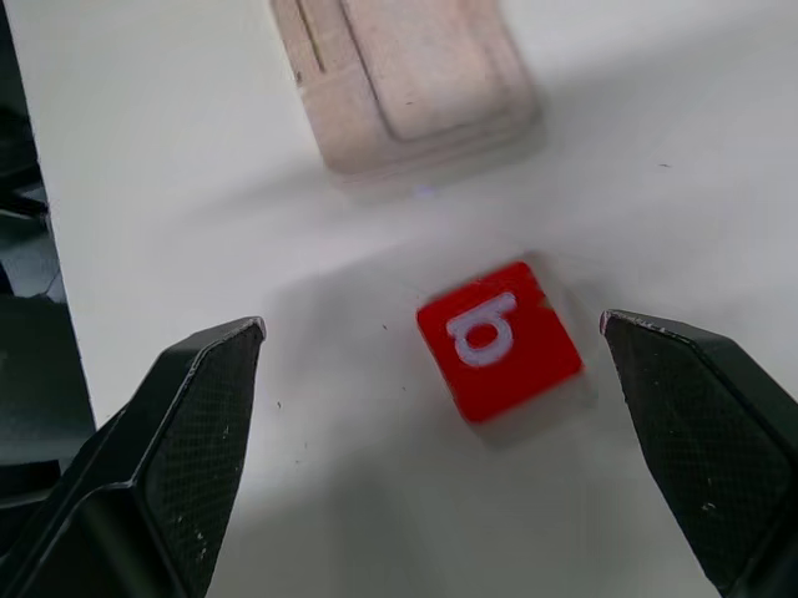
> need width of the red block
3.1 cm
